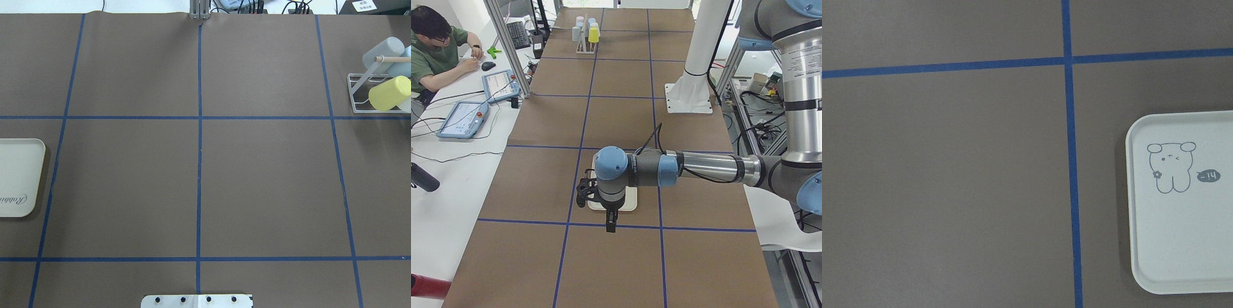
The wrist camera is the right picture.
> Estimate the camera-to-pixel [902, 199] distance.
0.39 meters
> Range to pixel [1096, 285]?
0.37 meters
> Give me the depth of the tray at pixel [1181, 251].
0.37 meters
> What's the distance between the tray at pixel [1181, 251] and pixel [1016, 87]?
0.29 meters
